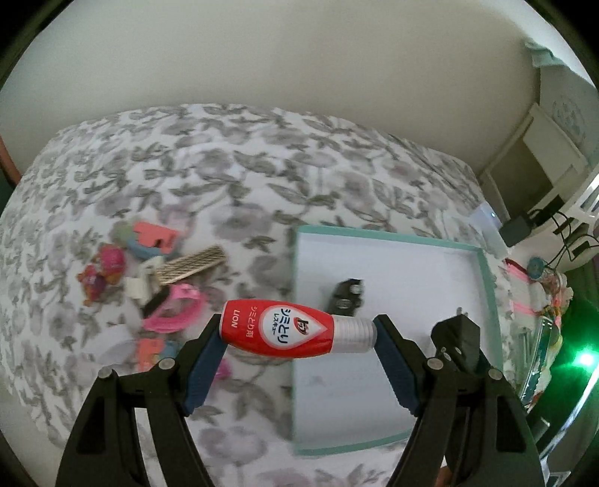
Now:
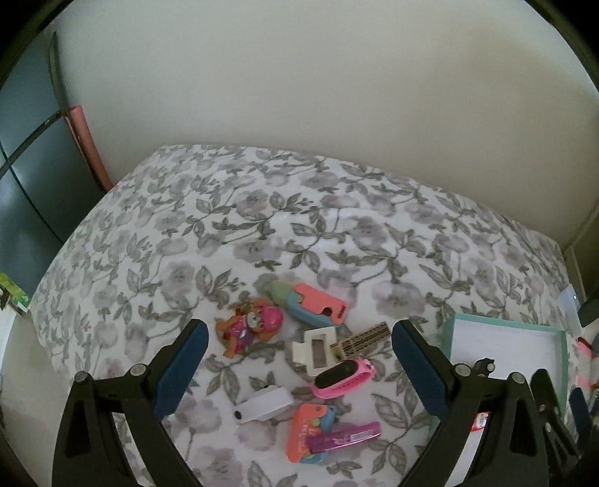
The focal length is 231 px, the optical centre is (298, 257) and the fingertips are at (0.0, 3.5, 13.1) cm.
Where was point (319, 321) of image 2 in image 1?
[152, 254]
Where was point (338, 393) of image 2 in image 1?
[172, 326]
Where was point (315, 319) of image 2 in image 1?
[149, 253]
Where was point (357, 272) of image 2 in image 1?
[196, 201]
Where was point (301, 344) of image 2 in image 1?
[136, 279]
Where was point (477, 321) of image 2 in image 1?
[337, 234]
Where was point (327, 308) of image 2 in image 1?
[159, 240]
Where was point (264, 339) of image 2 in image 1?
[113, 283]
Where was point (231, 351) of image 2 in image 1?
[89, 300]
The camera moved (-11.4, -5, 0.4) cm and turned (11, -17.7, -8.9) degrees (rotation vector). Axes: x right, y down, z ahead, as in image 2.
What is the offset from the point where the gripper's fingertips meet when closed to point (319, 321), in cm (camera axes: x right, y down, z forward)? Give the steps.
Match in image 1: (152, 254)
Lens distortion: too large to triangulate
Depth ≈ 25.5 cm
Right of the camera ≈ 2.4 cm
Down from the camera ≈ 7.3 cm
From the fingertips = (right, down, depth) - fingertips = (2.4, 7.3, 25.5) - (0.0, 3.5, 13.1) = (2.4, 3.8, 12.4) cm
Would closing now pinch that exact spot? no
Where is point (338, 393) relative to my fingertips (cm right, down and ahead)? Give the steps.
Match in image 1: (172, 326)
Lens distortion: too large to triangulate
Depth ≈ 21.2 cm
Right of the camera ≈ 4.3 cm
Down from the camera ≈ 14.5 cm
From the fingertips = (right, down, depth) - fingertips = (4.3, 14.5, 21.2) - (0.0, 3.5, 13.1) = (4.3, 11.0, 8.1) cm
Would closing now pinch that exact spot? no
